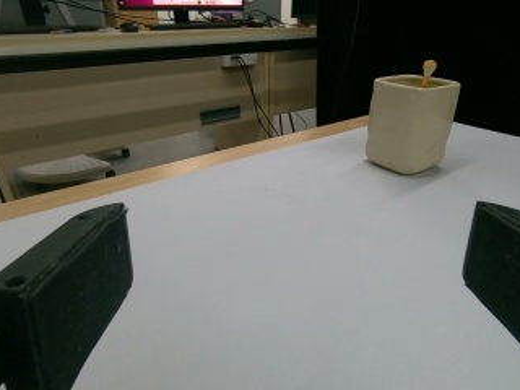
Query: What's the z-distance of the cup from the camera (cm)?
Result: 39.9
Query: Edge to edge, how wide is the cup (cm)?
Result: 9.4
